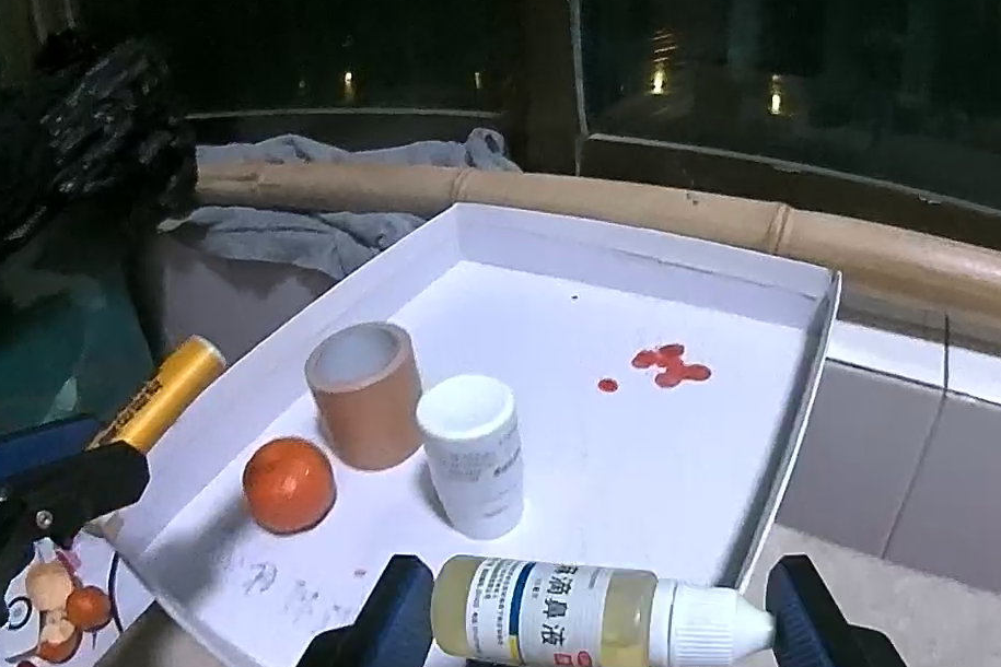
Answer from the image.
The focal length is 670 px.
Which of the brown tape roll or the small dropper bottle at column 574, row 617 leaves more empty space between itself and the bottom of the image?
the brown tape roll
If a cloth were dragged sideways across the view toward the right, which would be the final one it met, the small dropper bottle at column 574, row 617 or the brown tape roll?
the small dropper bottle
In image pixel coordinates, with x growing rightward, does the small dropper bottle at column 574, row 617 have a larger x value than the brown tape roll?
yes
If the image is read out row by row starting from the top, is the white jar reached before the small dropper bottle at column 574, row 617?
yes
Making a collage where they overlap and the real depth order is kept, which of the small dropper bottle at column 574, row 617 or the brown tape roll goes in front?
the small dropper bottle
Does reaching the brown tape roll with the camera take a longer move than reaching the small dropper bottle at column 574, row 617?
yes
